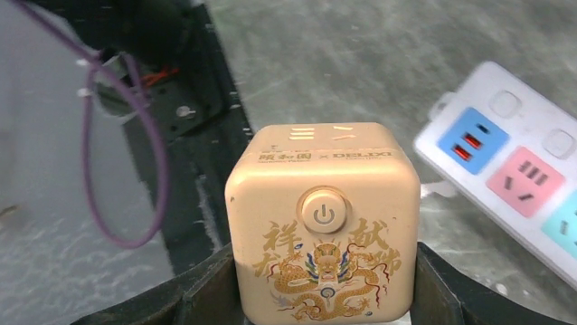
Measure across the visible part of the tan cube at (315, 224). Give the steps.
True span ≈ 5.4 cm
Endpoints: (231, 227), (418, 221)
Span in the image = √((418 − 231)² + (227 − 221)²) = 187 px
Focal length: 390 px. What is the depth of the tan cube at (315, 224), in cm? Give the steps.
Distance from the camera = focal length × true span / span in the image = 390 × 5.4 / 187 = 11.3 cm
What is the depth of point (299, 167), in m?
0.108
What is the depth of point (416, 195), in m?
0.113
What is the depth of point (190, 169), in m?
0.359
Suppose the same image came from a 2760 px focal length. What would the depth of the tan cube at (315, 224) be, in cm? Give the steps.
Distance from the camera = focal length × true span / span in the image = 2760 × 5.4 / 187 = 79.7 cm
